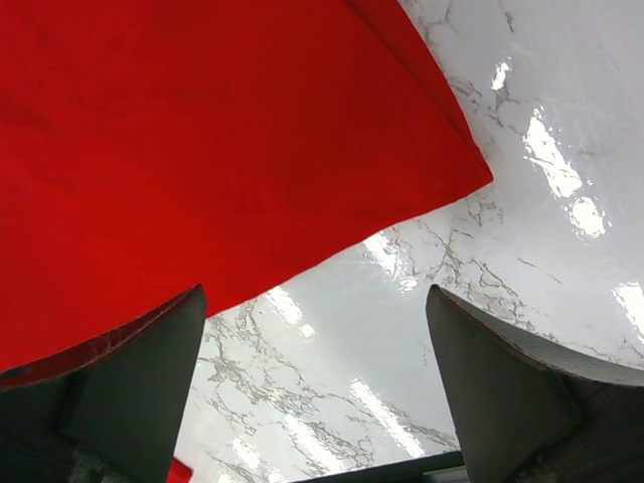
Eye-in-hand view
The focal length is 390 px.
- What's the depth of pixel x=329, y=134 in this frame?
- It's roughly 16.6 centimeters from the lens.
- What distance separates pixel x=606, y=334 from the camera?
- Roughly 17.3 centimeters from the viewpoint.
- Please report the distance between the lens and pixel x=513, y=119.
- It's roughly 14.4 centimeters from the lens.
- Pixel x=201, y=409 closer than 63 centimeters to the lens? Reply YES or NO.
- YES.
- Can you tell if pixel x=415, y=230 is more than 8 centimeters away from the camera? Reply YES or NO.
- YES.
